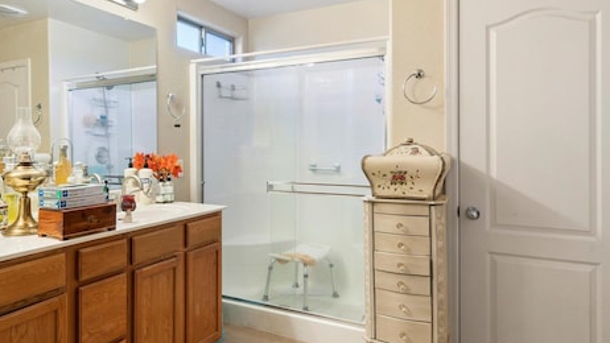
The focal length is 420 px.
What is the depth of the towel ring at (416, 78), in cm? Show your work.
Opposite edges: (407, 75), (430, 102)
True size ~ 19.1 cm
Size in the image = sqrt((430 - 407)**2 + (102 - 75)**2) = 35 px
Depth = focal length * true size / size in the image = 420 * 19.1 / 35 = 229.2 cm
